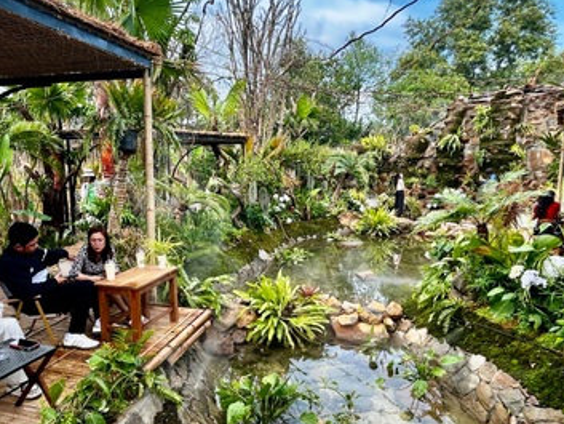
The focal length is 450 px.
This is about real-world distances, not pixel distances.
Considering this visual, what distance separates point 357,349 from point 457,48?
21437mm

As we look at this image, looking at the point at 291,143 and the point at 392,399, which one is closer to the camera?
the point at 392,399

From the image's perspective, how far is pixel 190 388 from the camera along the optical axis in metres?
4.54

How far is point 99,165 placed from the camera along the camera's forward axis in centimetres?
616

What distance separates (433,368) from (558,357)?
124 centimetres

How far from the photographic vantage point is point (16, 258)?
3.88 meters

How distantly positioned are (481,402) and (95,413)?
12.5 ft

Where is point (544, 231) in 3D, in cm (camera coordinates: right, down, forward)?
(311, 21, 596)

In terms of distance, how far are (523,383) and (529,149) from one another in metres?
10.8

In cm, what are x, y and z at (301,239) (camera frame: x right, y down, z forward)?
(41, 69, 1210)

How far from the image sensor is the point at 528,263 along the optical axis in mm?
5188

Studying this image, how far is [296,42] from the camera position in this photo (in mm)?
14133

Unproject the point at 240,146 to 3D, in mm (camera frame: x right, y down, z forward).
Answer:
(-1263, -1887, 12666)

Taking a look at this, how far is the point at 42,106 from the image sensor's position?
6.91 metres

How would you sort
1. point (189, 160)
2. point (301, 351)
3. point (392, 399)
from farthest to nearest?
point (189, 160) → point (301, 351) → point (392, 399)

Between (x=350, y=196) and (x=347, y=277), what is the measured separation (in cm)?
627

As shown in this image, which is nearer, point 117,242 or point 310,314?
point 117,242

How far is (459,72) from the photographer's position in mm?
23920

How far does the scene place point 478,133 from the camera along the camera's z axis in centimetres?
1505

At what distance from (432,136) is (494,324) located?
1189 centimetres

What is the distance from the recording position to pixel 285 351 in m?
6.16

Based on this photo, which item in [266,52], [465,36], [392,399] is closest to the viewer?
[392,399]

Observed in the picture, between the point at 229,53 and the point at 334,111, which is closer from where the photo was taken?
the point at 229,53
